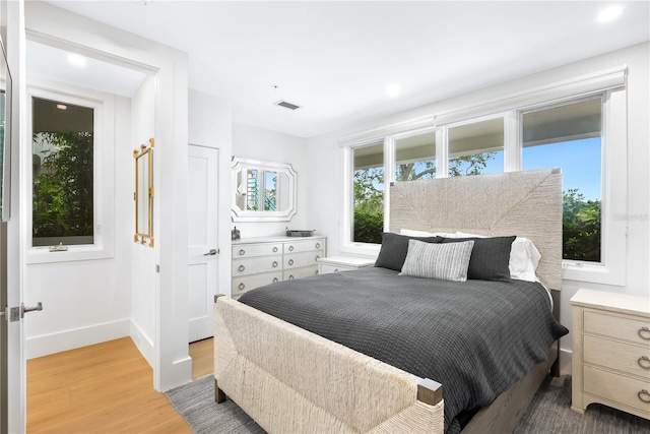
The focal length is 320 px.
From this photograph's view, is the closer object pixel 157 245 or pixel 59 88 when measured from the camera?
pixel 157 245

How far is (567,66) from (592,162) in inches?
31.8

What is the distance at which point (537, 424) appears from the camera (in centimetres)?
191

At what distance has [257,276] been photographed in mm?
3764

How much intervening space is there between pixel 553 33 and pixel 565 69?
1.99 ft

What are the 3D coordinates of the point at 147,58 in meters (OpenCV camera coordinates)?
(-1.25, -1.12, 2.22)

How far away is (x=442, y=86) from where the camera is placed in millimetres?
3031

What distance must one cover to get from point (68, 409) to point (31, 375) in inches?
28.5

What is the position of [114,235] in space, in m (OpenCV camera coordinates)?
(-2.12, 0.18, 3.18)

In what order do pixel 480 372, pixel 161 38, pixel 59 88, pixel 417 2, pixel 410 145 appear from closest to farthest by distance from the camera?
pixel 480 372 → pixel 417 2 → pixel 161 38 → pixel 59 88 → pixel 410 145

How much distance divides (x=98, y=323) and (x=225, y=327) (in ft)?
6.36

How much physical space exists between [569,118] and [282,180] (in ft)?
11.0

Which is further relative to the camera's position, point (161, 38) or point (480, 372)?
point (161, 38)

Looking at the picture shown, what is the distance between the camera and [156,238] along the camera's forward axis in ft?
7.57

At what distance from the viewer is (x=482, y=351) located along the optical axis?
140 centimetres

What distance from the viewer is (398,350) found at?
126 cm

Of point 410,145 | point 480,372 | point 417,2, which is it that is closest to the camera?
point 480,372

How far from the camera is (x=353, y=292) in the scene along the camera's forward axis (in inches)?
78.2

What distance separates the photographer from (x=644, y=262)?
2.24m

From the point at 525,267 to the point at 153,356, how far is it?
9.95 feet

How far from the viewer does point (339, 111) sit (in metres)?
3.77

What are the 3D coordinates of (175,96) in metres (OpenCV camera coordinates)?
(-1.12, -0.90, 2.35)
